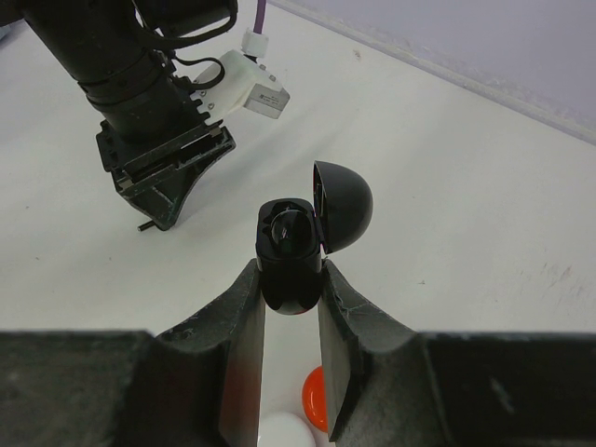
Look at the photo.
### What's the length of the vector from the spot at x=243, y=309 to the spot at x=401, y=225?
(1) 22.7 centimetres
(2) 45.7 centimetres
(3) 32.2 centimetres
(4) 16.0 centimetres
3

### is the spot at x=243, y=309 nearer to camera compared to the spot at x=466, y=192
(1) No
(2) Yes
2

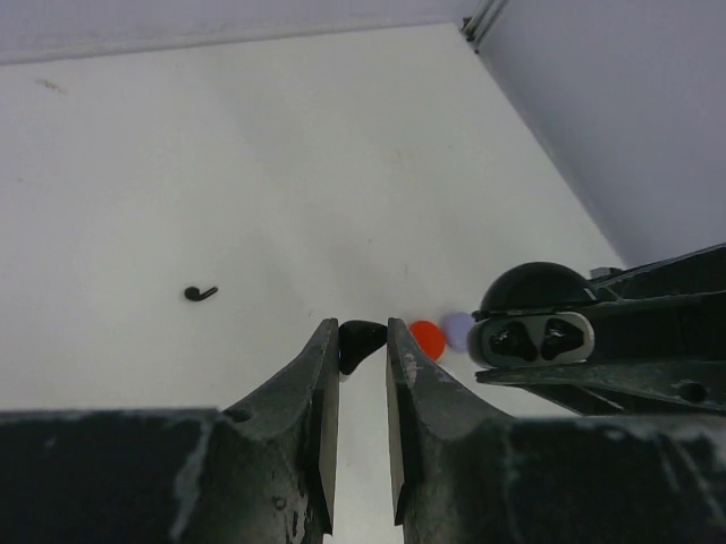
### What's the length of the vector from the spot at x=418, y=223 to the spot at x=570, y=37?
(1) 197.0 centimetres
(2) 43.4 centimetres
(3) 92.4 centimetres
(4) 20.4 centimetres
2

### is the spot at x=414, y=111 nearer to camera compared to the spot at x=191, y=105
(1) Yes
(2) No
2

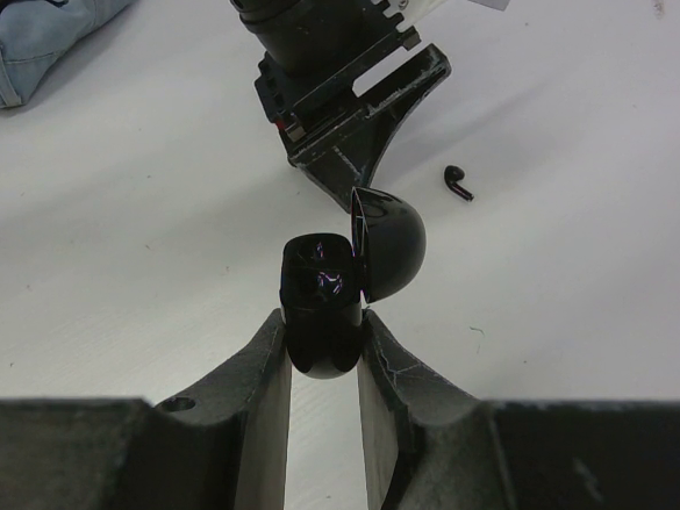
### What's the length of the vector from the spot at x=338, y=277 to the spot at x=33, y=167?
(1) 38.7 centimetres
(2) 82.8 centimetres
1

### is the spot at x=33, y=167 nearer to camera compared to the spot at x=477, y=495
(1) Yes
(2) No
2

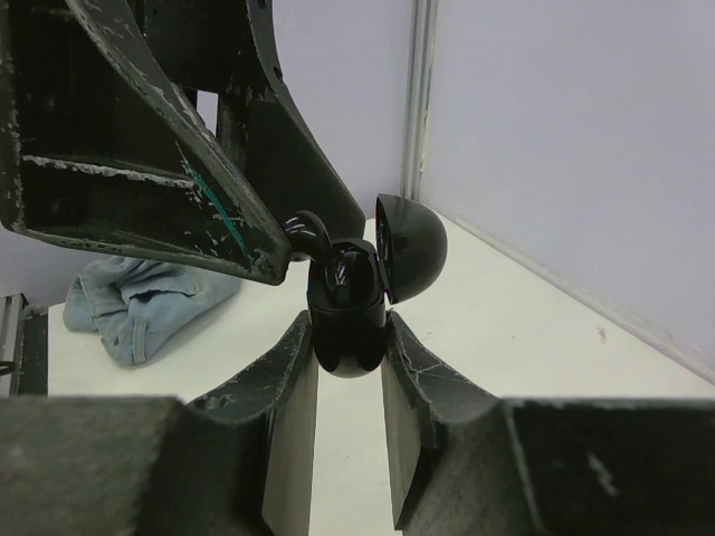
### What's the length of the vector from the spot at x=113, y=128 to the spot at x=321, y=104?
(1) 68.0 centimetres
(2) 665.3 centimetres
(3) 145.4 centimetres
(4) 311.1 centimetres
1

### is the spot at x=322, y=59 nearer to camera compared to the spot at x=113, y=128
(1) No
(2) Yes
1

